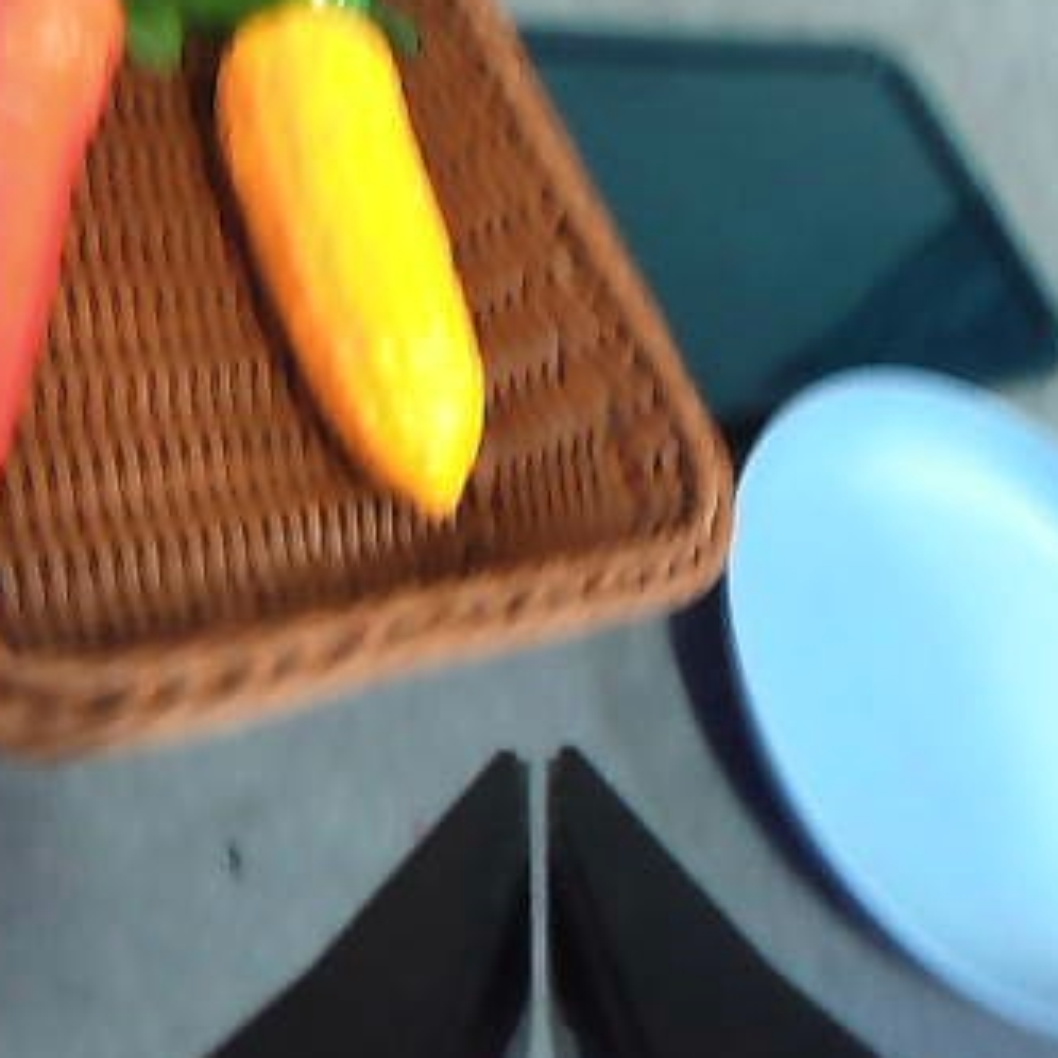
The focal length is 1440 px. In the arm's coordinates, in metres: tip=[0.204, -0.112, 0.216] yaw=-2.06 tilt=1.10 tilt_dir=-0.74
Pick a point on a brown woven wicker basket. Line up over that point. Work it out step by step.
Brown woven wicker basket: pixel (291, 632)
Going straight down, the gripper lands: below the image
Gap right in the image ≈ 0.010 m
Gap up in the image ≈ 0.092 m
Image right, in the arm's axes = (cos(yaw), sin(yaw)) = (cos(-2.06), sin(-2.06)) = (-0.470, -0.883)
Image up, in the arm's axes = (-sin(yaw), cos(yaw)) = (0.883, -0.470)
Move = gap right × image right + gap up × image up = 0.010 × (-0.470, -0.883) + 0.092 × (0.883, -0.470) = (0.077, -0.052) m
New position = tip + move = (0.204, -0.112) + (0.077, -0.052) = (0.281, -0.164) m
Length of the move = √(0.077² + (-0.052)²) = 0.093 m
Lined up before moving (within 0.02 m)? 0.093 ≥ 0.02, so no
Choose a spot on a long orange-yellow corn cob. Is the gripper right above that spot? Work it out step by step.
Long orange-yellow corn cob: pixel (352, 250)
Going straight down, the gripper lands: below the image
Gap right in the image ≈ 0.015 m
Gap up in the image ≈ 0.203 m
Image right, in the arm's axes = (cos(yaw), sin(yaw)) = (cos(-2.06), sin(-2.06)) = (-0.470, -0.883)
Image up, in the arm's axes = (-sin(yaw), cos(yaw)) = (0.883, -0.470)
Move = gap right × image right + gap up × image up = 0.015 × (-0.470, -0.883) + 0.203 × (0.883, -0.470) = (0.172, -0.109) m
New position = tip + move = (0.204, -0.112) + (0.172, -0.109) = (0.376, -0.221) m
Length of the move = √(0.172² + (-0.109)²) = 0.204 m
Lined up (within 0.02 m)? 0.204 ≥ 0.02, so no
